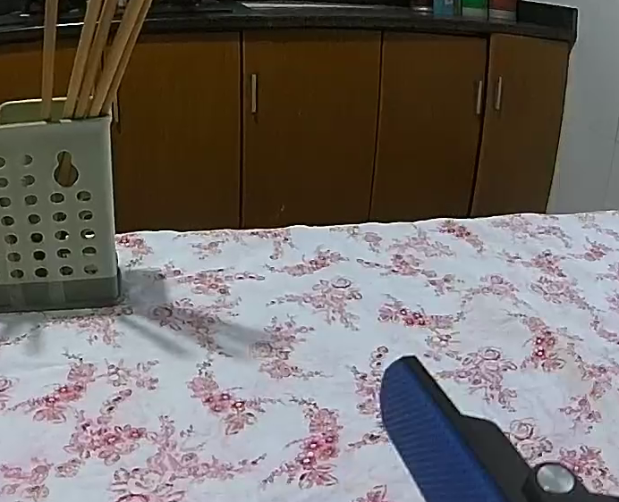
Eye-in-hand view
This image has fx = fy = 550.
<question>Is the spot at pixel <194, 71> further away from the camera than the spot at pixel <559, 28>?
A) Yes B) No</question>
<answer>B</answer>
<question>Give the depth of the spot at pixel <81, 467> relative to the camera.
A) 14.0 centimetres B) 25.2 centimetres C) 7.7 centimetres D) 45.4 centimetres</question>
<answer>B</answer>
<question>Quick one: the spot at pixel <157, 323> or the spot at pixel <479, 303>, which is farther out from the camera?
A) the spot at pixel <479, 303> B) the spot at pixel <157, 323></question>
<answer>A</answer>
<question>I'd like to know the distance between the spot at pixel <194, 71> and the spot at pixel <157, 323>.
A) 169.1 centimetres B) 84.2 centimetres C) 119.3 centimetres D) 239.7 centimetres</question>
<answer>C</answer>
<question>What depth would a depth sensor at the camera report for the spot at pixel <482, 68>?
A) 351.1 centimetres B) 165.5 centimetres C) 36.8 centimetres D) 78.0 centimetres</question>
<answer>B</answer>
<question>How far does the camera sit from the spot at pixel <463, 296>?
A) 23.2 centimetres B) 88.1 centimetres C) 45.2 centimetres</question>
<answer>C</answer>
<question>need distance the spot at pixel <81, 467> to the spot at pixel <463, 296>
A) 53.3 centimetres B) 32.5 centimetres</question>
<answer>B</answer>
